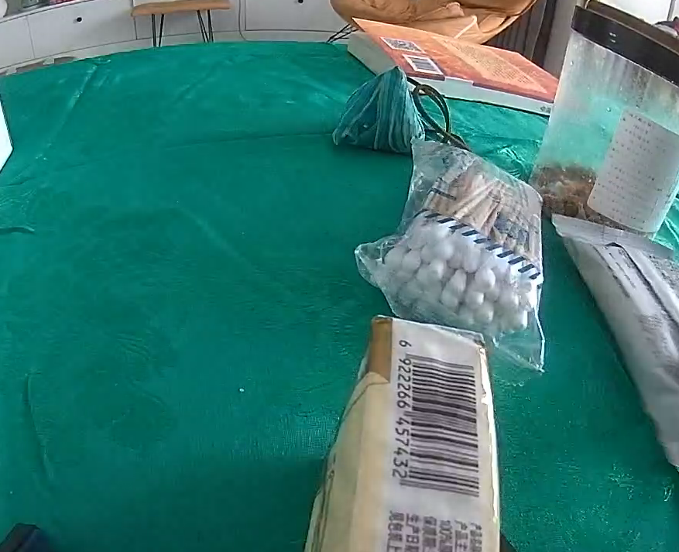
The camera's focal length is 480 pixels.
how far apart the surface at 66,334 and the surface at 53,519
70 millimeters
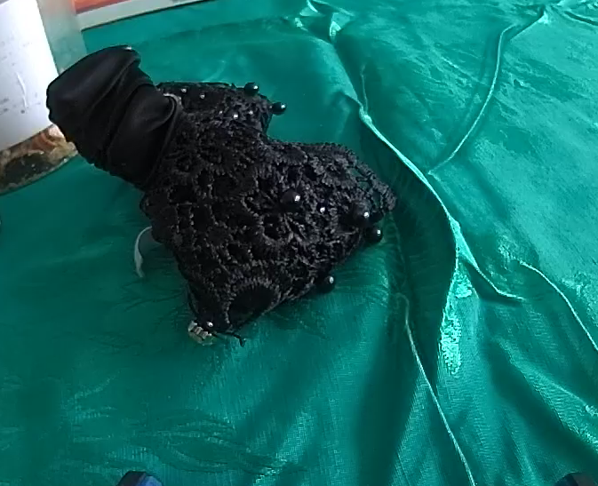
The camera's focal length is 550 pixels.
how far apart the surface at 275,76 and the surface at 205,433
189 millimeters
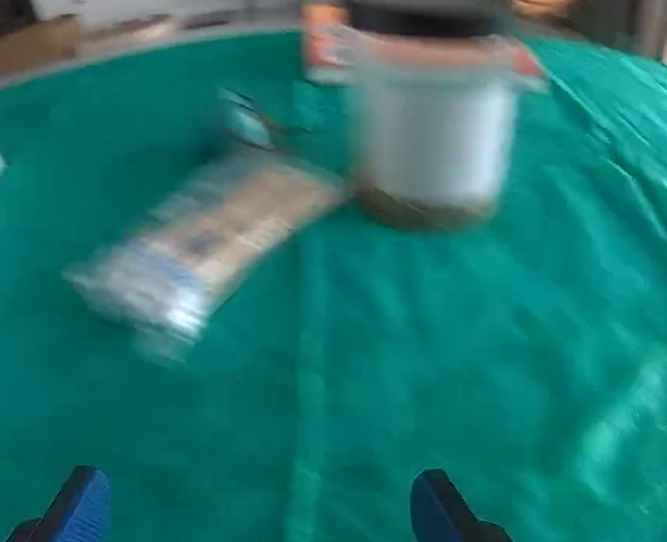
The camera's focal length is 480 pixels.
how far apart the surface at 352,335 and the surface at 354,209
84 millimeters
